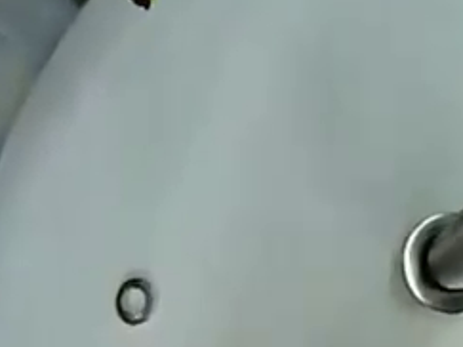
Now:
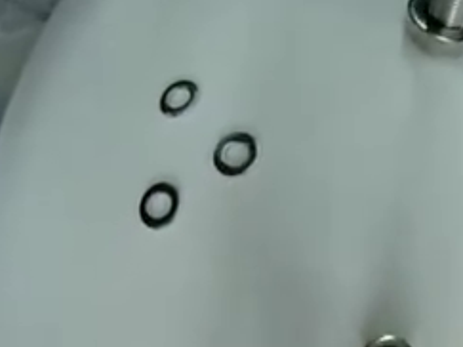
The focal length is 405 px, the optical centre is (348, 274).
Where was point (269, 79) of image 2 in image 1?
[230, 306]
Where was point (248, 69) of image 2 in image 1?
[209, 285]
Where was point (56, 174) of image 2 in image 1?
[20, 338]
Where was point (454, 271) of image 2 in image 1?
out of view
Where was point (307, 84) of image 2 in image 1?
[270, 325]
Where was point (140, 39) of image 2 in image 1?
[101, 192]
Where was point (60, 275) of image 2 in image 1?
out of view
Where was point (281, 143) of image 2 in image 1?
out of view
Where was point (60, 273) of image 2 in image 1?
out of view
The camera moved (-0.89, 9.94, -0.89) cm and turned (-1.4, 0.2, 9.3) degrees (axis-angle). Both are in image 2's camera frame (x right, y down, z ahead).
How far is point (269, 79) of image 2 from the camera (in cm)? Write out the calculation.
Match in image 1: (230, 306)
Lens distortion: too large to triangulate
Estimated depth: about 15.7 cm
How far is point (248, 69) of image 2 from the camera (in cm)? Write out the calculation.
Match in image 1: (209, 285)
Lens distortion: too large to triangulate
Estimated depth: about 15.8 cm
